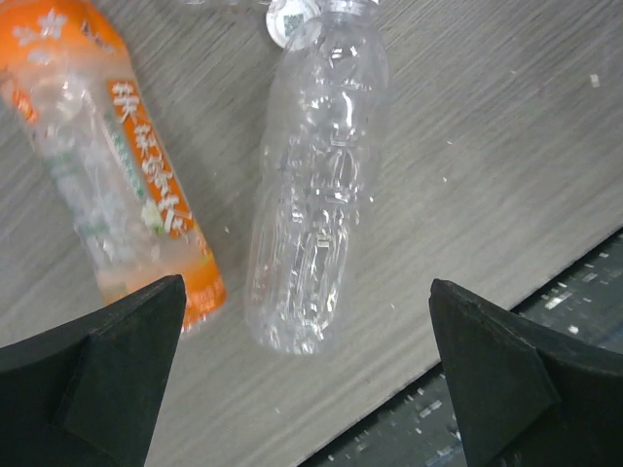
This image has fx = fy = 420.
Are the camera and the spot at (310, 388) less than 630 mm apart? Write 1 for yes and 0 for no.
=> 1
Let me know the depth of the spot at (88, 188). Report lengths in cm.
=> About 20.0 cm.
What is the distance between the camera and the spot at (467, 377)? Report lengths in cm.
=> Roughly 11.4 cm from the viewpoint.
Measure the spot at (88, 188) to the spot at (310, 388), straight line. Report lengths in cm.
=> Approximately 20.2 cm.
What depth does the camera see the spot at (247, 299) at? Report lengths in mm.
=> 243 mm or so.
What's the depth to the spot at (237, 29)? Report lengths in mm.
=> That's 241 mm.
